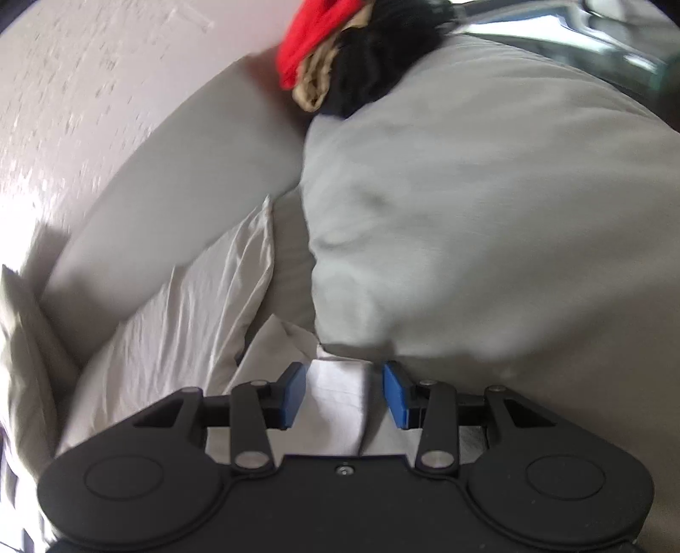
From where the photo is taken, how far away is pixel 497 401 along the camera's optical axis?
78mm

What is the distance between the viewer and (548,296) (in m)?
0.097

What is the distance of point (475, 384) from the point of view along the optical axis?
0.363 ft

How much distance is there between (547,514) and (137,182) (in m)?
0.664

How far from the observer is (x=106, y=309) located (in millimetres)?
596

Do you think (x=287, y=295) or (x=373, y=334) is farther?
(x=287, y=295)

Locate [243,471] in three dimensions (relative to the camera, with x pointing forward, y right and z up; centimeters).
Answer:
(5.1, -2.0, -3.5)

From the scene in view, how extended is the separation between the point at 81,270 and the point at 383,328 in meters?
0.772

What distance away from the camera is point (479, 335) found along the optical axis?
0.378 ft

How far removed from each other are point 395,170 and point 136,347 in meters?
0.489

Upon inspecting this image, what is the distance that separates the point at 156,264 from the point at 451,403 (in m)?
0.618

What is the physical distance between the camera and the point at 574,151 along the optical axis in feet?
0.356

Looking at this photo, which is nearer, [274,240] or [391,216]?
[391,216]

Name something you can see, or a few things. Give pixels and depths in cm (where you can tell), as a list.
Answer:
- white sleeve [336,396]
- grey seat cushion [489,221]: 13.0 cm
- shirt [179,328]: 38.5 cm

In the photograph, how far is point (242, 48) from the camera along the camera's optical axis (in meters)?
0.437

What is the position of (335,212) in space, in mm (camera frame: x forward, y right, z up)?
(250, -8, 65)

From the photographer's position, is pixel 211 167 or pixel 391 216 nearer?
pixel 391 216

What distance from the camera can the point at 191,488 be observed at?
4.3 centimetres
